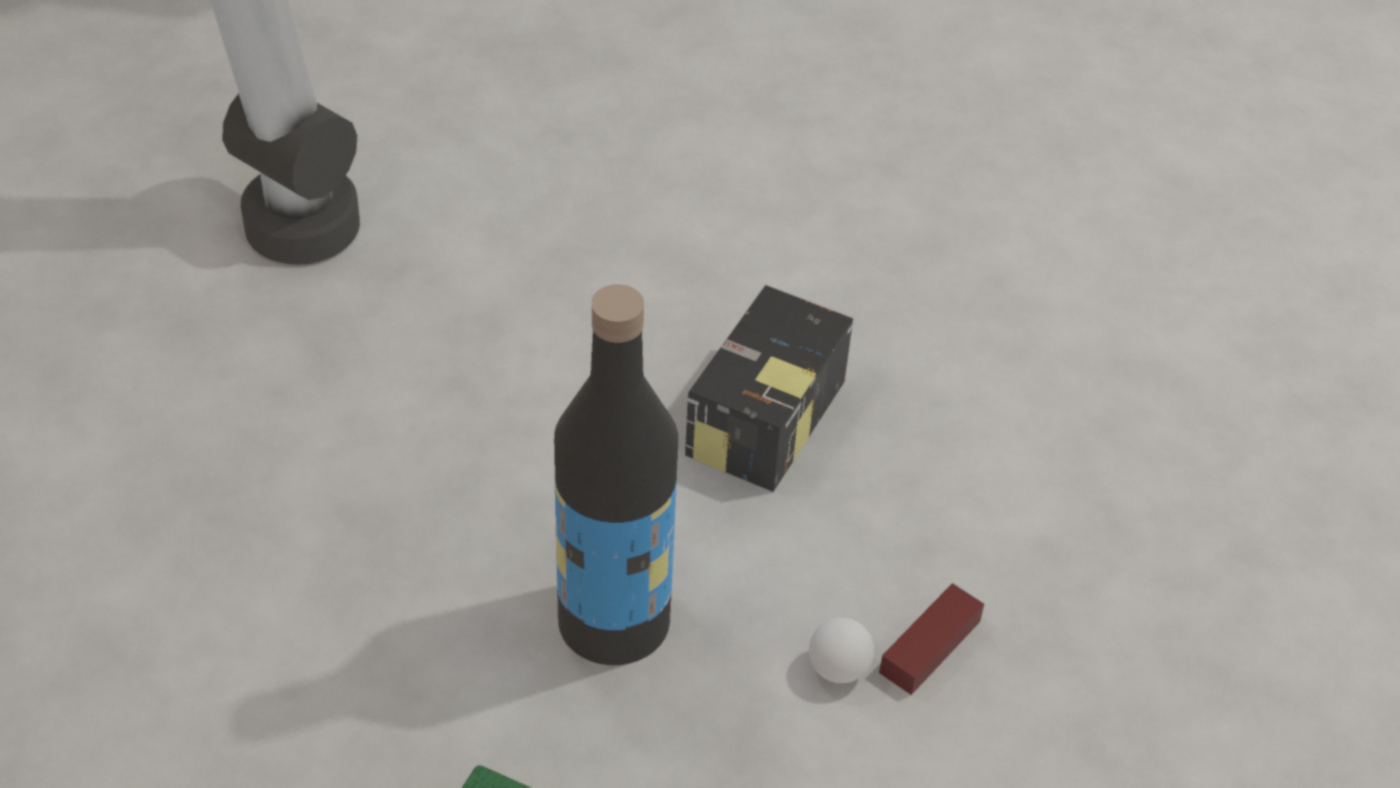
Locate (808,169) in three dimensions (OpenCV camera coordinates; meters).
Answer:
(0.090, -0.187, 1.685)

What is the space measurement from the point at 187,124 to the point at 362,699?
0.607 meters

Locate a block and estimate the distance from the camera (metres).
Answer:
[931,638], 1.338 metres

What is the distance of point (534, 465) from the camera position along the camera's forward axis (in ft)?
4.770

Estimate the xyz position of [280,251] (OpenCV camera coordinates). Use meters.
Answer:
(-0.326, -0.111, 1.570)

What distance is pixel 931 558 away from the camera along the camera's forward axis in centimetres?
141.0

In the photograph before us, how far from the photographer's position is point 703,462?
57.47 inches

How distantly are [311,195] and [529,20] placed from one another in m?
0.357

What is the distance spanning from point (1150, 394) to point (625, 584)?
476mm

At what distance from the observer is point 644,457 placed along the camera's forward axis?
1200 millimetres

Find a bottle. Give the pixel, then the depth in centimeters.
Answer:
[615, 495], 120.9 centimeters

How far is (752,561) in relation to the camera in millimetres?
1402

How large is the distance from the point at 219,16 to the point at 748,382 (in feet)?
1.482

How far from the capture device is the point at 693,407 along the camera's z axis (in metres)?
1.423

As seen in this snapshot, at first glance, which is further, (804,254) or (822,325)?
(804,254)

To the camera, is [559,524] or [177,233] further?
[177,233]

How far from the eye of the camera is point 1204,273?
63.68 inches

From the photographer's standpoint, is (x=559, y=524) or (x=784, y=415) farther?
(x=784, y=415)

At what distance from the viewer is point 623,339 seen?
1144mm
